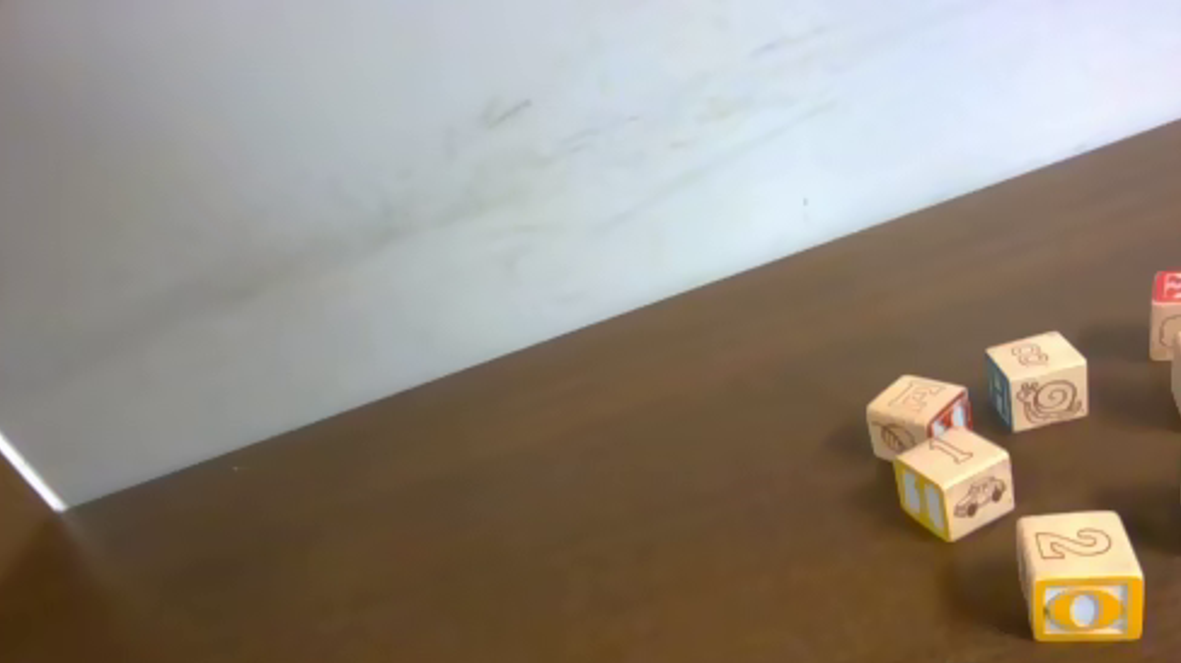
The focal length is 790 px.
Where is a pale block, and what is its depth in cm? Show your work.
Position in the image: (1082, 577)
Opposite edges: (1080, 514), (1080, 640)
Size in pixels = 640 - 514 = 126 px
True size ≈ 4.1 cm
Distance from the camera = focal length · true size / size in pixels = 790 · 4.1 / 126 = 25.7 cm
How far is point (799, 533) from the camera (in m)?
0.344
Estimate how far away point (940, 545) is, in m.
0.309
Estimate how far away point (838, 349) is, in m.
0.458
